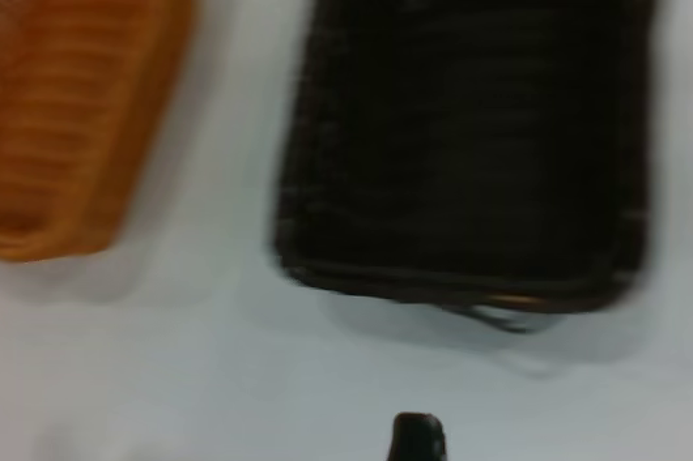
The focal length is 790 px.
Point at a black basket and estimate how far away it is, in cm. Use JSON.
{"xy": [467, 167], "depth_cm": 56.3}
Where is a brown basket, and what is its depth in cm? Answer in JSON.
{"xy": [66, 24], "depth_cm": 71.0}
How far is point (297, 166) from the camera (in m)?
0.49
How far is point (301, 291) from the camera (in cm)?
57.0
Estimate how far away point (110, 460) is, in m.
0.56
